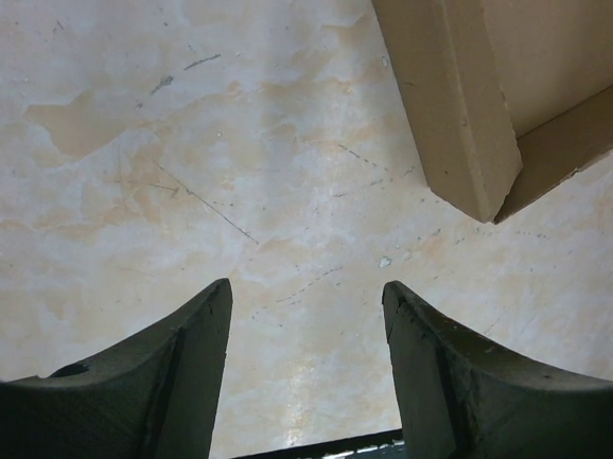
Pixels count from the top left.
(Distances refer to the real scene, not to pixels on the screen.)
Please determine how far apart point 206,365 and point 435,121 are.
6.8 in
How far into the scene is point 36,25, counting from the camera?
7.2 in
What's the z-distance of point 160,309 from the camera?
9.8 in
For this image, is the camera closer to point 435,121 or not, when compared with point 283,372? Return a boolean.
True
